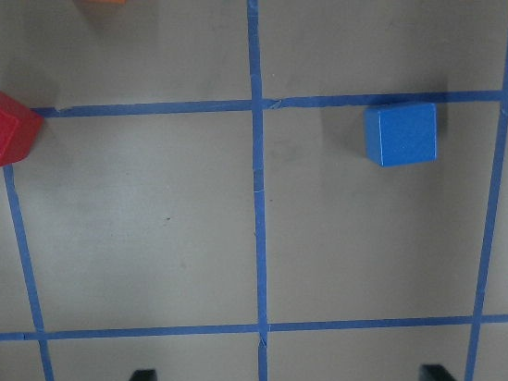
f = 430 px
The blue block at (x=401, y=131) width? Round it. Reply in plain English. The true width of the blue block at (x=401, y=131) is 6 cm.
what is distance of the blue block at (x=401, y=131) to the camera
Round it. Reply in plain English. The blue block at (x=401, y=131) lies at roughly 37 cm from the camera.
